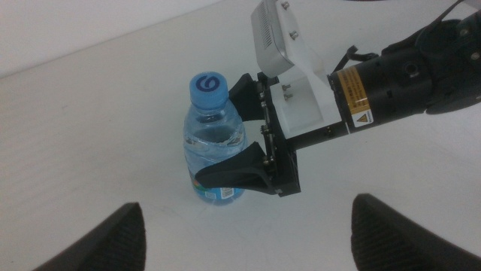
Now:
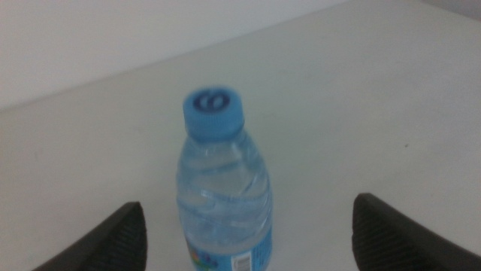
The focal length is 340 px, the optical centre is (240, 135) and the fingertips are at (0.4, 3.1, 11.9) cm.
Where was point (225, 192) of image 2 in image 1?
[216, 141]
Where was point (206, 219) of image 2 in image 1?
[203, 157]
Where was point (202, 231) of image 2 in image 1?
[201, 165]
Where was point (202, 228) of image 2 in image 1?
[201, 163]
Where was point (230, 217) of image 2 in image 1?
[219, 156]
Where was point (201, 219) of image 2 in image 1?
[200, 157]
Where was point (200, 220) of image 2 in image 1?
[199, 158]
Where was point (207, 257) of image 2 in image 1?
[204, 183]
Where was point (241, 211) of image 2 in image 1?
[226, 152]
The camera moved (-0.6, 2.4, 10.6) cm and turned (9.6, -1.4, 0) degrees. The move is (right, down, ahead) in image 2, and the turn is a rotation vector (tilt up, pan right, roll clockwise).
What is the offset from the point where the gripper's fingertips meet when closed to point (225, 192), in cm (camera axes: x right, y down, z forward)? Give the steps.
In image 1: (216, 141)
Lens distortion: small
With the camera's turn undone = (216, 141) rotated by (-9.6, 1.4, 0) degrees = (224, 199)
Parallax in y = 199 - 192 = 7 px, too small to triangulate
Depth by eye ≈ 28.9 cm
Right of the camera = (x - centre x) * depth / focal length = (225 - 240) * 28.9 / 340 = -1.3 cm
Down from the camera = (y - centre y) * depth / focal length = (192 - 135) * 28.9 / 340 = 4.8 cm
From the fingertips = (right, down, depth) - fingertips = (-1.3, 4.8, 28.9) - (0.4, 3.1, 11.9) = (-1.7, 1.7, 17.0) cm
Is that point where the fingertips would close? no
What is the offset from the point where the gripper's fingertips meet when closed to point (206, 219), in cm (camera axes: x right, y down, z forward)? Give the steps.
In image 1: (203, 157)
Lens distortion: small
With the camera's turn undone = (203, 157) rotated by (-9.6, 1.4, 0) degrees = (211, 215)
Parallax in x = 211 - 206 = 5 px, too small to triangulate
Depth by eye ≈ 22.4 cm
Right of the camera = (x - centre x) * depth / focal length = (206 - 240) * 22.4 / 340 = -2.2 cm
Down from the camera = (y - centre y) * depth / focal length = (219 - 135) * 22.4 / 340 = 5.5 cm
From the fingertips = (right, down, depth) - fingertips = (-2.2, 5.5, 22.4) - (0.4, 3.1, 11.9) = (-2.6, 2.4, 10.5) cm
Is that point where the fingertips would close? no
